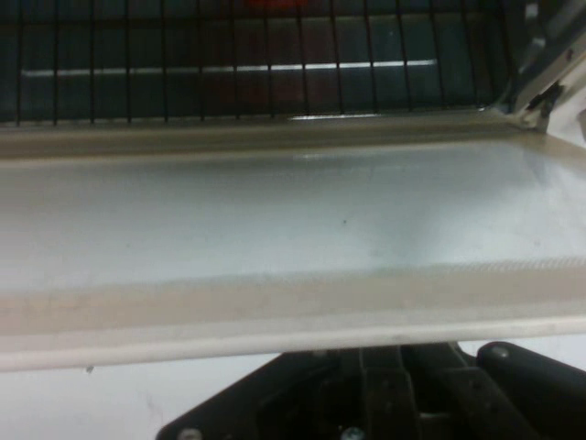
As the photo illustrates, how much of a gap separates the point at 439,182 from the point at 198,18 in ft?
0.711

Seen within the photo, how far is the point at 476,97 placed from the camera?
401 mm

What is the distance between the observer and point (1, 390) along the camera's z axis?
36.4 centimetres

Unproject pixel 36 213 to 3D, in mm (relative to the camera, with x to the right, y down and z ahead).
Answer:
(-186, -4, 403)

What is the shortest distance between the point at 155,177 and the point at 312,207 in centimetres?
11.9

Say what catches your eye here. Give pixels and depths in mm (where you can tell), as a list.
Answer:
- rack bars [229, 64]: 402 mm
- black linkage [393, 394]

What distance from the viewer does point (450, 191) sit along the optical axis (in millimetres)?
425

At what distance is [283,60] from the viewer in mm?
404

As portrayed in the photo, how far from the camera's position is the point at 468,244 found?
0.415 m

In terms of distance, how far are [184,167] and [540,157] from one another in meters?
0.275

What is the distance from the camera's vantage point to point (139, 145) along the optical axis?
41.0cm

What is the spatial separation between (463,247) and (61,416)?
0.988ft

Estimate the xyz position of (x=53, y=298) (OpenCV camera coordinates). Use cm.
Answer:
(-16.7, 5.5, 38.9)

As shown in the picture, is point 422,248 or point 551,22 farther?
point 422,248

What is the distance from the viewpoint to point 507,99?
0.390m

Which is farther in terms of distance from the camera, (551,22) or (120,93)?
(120,93)

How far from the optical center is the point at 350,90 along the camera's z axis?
0.401 meters
